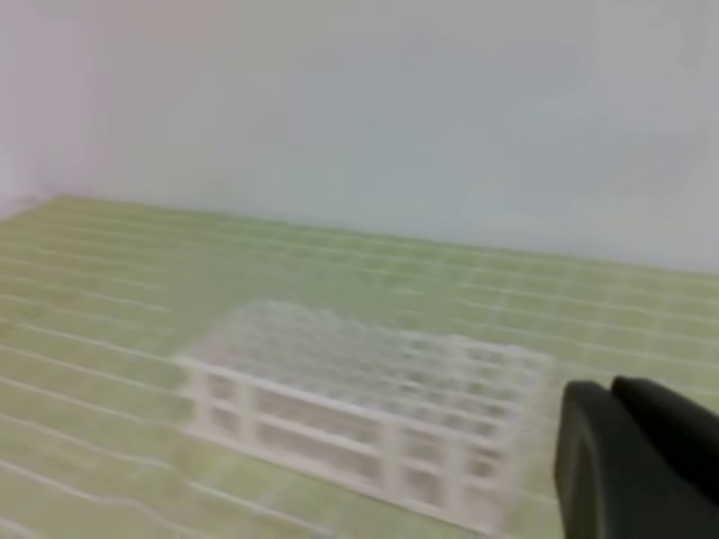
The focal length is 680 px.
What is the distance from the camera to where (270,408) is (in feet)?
1.50

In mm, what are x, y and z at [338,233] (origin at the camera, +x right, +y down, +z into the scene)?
(-10, -70, 843)

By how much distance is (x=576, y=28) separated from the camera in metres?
0.67

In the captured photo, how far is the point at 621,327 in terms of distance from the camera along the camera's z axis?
0.60 m

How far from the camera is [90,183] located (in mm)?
1079

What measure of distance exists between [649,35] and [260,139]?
0.47 metres

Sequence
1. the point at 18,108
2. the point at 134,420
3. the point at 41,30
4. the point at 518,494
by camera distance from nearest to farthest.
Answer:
1. the point at 518,494
2. the point at 134,420
3. the point at 41,30
4. the point at 18,108

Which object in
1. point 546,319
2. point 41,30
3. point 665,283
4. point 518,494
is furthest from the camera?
point 41,30

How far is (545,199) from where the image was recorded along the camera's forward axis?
75.9 cm

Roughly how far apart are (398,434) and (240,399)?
0.393ft

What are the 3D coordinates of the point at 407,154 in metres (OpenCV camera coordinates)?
(0.071, -0.160, 0.810)

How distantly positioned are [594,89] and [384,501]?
1.559 feet

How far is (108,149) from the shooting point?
1031 mm

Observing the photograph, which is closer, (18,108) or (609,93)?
(609,93)

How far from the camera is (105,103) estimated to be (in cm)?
99.3

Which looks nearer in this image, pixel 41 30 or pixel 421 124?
pixel 421 124

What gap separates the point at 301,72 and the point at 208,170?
216 millimetres

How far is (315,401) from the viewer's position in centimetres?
42.8

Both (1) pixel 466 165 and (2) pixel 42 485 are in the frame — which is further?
(1) pixel 466 165

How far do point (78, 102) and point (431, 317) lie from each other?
0.68m

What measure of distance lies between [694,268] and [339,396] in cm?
45.7

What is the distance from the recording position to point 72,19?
3.129ft

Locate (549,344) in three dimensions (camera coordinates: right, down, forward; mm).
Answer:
(173, 47, 585)
